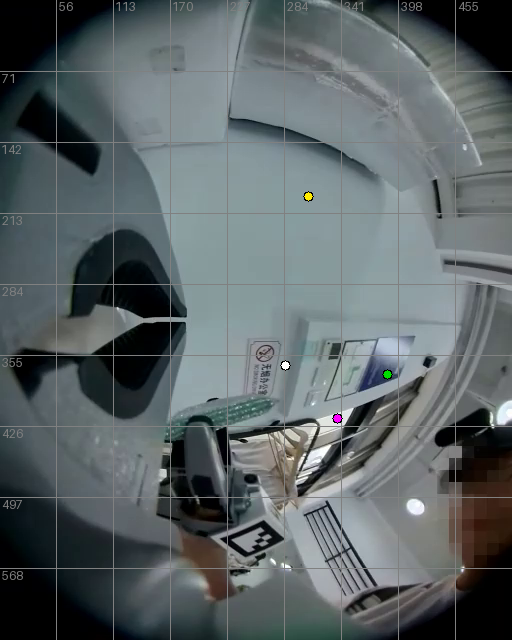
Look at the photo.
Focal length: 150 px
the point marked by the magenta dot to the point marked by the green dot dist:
43.0 inches
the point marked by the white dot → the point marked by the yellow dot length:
22.6 inches
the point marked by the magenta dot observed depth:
56.4 inches
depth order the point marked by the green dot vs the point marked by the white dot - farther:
the point marked by the green dot
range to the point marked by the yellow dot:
14.9 inches
